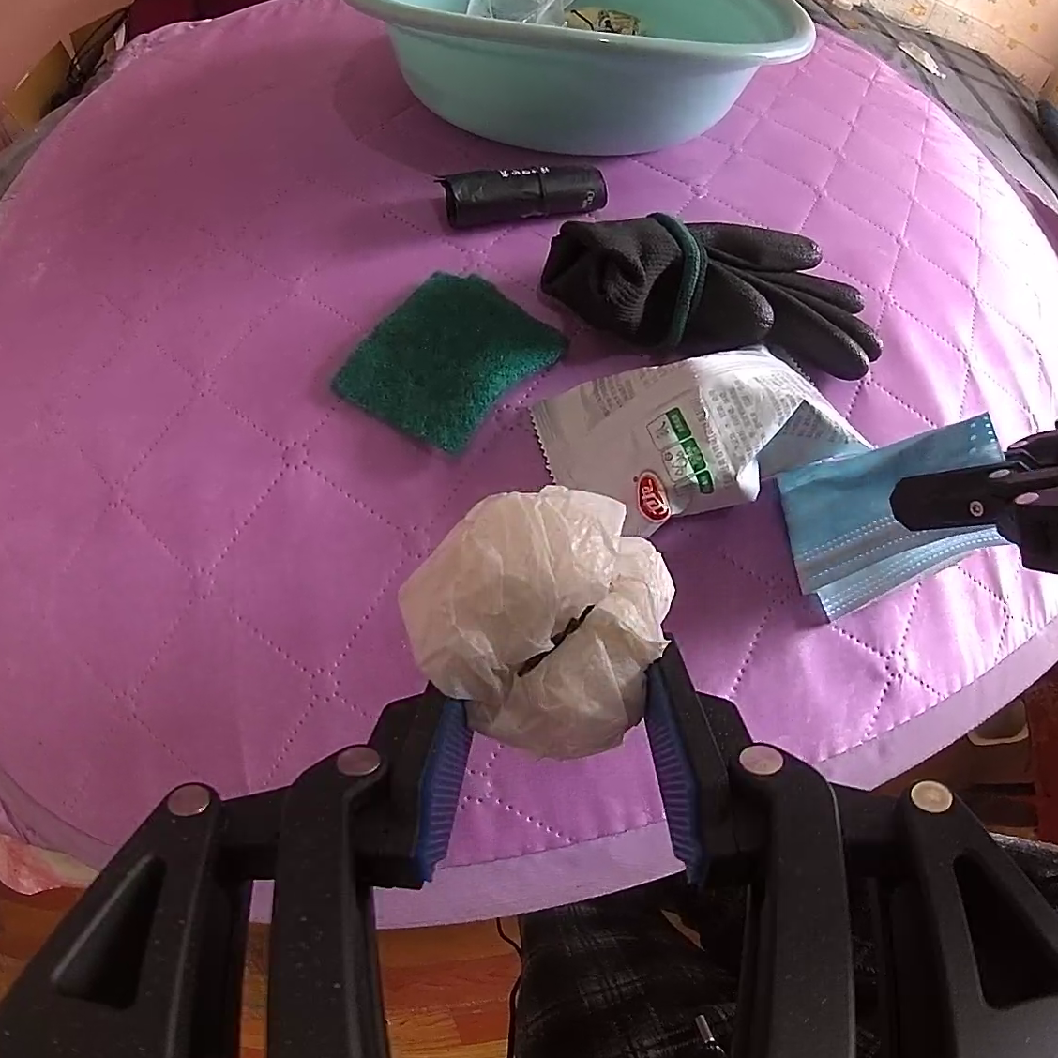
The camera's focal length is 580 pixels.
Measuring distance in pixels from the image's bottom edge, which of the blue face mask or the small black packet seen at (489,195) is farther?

the small black packet

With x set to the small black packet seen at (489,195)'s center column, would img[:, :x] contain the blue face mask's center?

no

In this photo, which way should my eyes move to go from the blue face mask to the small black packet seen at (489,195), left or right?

left

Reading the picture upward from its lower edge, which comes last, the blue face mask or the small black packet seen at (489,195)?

the small black packet

